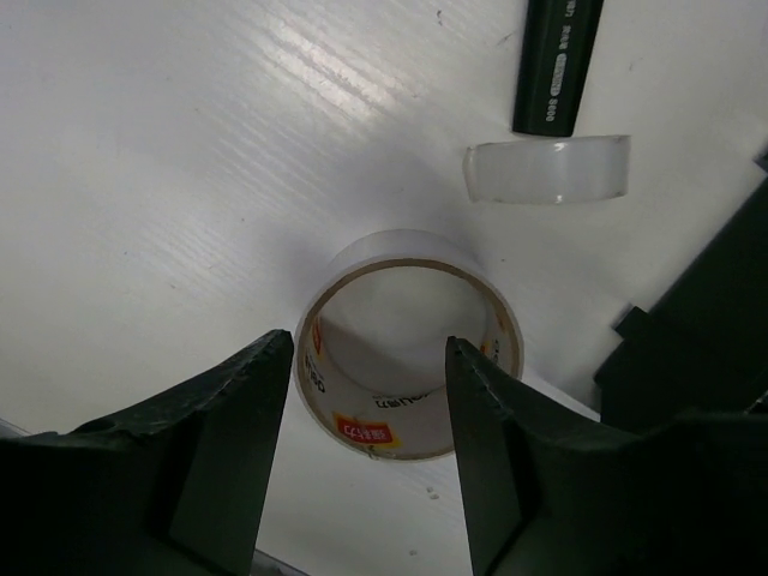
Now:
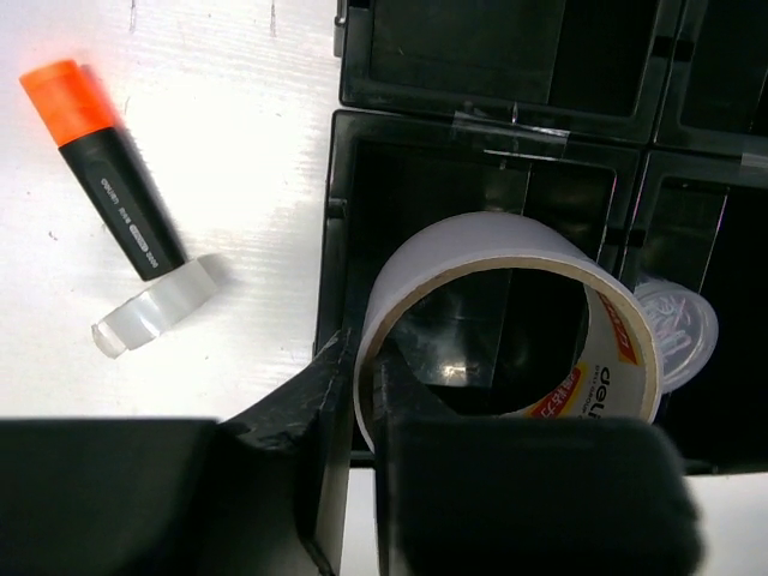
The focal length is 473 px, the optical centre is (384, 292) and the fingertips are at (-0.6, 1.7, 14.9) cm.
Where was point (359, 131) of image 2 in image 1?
out of view
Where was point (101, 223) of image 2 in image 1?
[508, 33]
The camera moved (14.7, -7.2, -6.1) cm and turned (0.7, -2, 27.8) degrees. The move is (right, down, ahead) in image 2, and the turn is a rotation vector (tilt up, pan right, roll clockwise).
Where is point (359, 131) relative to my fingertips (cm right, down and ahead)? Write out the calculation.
In image 1: out of view, so can't triangulate
Estimated depth: about 16.7 cm
Right of the camera = (x - centre x) * depth / focal length = (359 - 384) * 16.7 / 473 = -0.9 cm
Down from the camera = (y - centre y) * depth / focal length = (131 - 292) * 16.7 / 473 = -5.7 cm
Offset = (right, down, depth) - fingertips = (-0.9, -5.7, 16.7) - (-0.6, 1.7, 14.9) = (-0.3, -7.4, 1.8) cm
Between the fingers? no
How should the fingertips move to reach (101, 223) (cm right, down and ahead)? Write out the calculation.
In image 1: (508, 33)
Lens distortion: small
Corrected for the turn = (508, 33) rotated by (-0.7, 2, -27.8) degrees = (390, 7)
Disparity in x = 390 - 101 = 289 px
Pixels from centre = 390 - 384 = 6 px
Depth = (focal length * move right - pixels from centre * move ahead) / disparity = (473 * 14.7 - 6 * (-6.1)) / 289 = (6953.1 - (-36.6)) / 289 = 6989.7 / 289 = 24.2 cm
Right of the camera = (x - centre x) * depth / focal length = (101 - 384) * 24.2 / 473 = -14.5 cm
Down from the camera = (y - centre y) * depth / focal length = (223 - 292) * 24.2 / 473 = -3.5 cm
Offset = (right, down, depth) - fingertips = (-14.5, -3.5, 24.2) - (-0.6, 1.7, 14.9) = (-13.9, -5.2, 9.3) cm
Between the fingers? no
